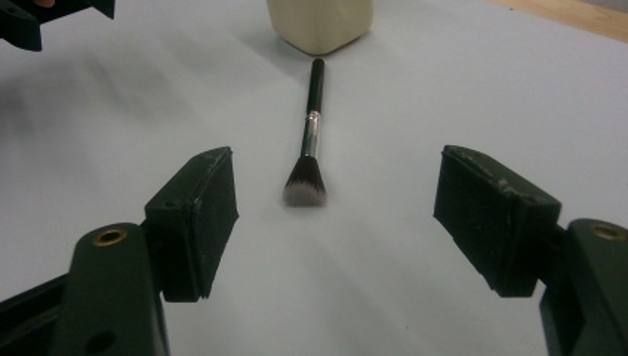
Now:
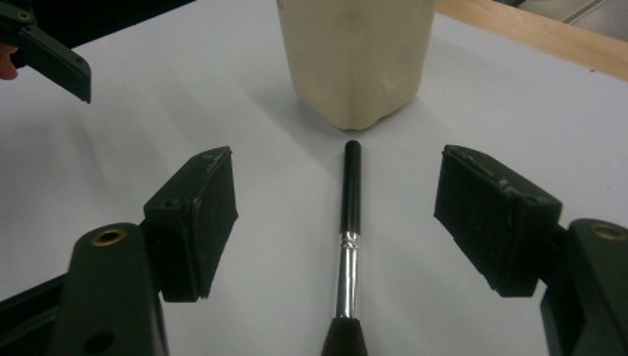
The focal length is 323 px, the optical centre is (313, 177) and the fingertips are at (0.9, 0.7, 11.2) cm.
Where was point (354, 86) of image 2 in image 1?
[316, 11]
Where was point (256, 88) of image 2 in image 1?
[243, 31]
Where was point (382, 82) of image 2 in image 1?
[338, 8]
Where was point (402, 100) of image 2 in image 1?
[357, 30]
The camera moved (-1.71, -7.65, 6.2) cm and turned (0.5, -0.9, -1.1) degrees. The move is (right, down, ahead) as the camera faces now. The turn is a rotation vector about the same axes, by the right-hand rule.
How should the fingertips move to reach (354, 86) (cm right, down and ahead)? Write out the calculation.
In image 1: (316, 11)
Lens distortion: small
With the camera's turn undone = (316, 11) rotated by (-0.5, 0.9, 1.1) degrees = (324, 15)
Shift in y = 15 - 86 = -71 px
Pixels from centre = 15 - 177 = -162 px
Depth = (focal length * move down - pixels from centre * move ahead) / shift = (323 * (-7.65) - (-162) * 6.2) / (-71) = (-2470.95 - (-1004.4)) / (-71) = -1466.55 / (-71) = 20.7 cm
Right of the camera = (x - centre x) * depth / focal length = (354 - 313) * 20.7 / 323 = 2.6 cm
Down from the camera = (y - centre y) * depth / focal length = (86 - 177) * 20.7 / 323 = -5.8 cm
Offset = (right, down, depth) - fingertips = (2.6, -5.8, 20.7) - (0.9, 0.7, 11.2) = (1.7, -6.5, 9.5) cm
Between the fingers? no
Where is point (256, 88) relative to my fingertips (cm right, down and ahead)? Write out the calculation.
In image 1: (243, 31)
Lens distortion: small
With the camera's turn undone = (243, 31) rotated by (-0.5, 0.9, 1.1) degrees = (251, 34)
Shift in y = 34 - 88 = -54 px
Pixels from centre = 34 - 177 = -143 px
Depth = (focal length * move down - pixels from centre * move ahead) / shift = (323 * (-7.65) - (-143) * 6.2) / (-54) = (-2470.95 - (-886.6)) / (-54) = -1584.35 / (-54) = 29.3 cm
Right of the camera = (x - centre x) * depth / focal length = (256 - 313) * 29.3 / 323 = -5.2 cm
Down from the camera = (y - centre y) * depth / focal length = (88 - 177) * 29.3 / 323 = -8.1 cm
Offset = (right, down, depth) - fingertips = (-5.2, -8.1, 29.3) - (0.9, 0.7, 11.2) = (-6.1, -8.8, 18.1) cm
Between the fingers? no
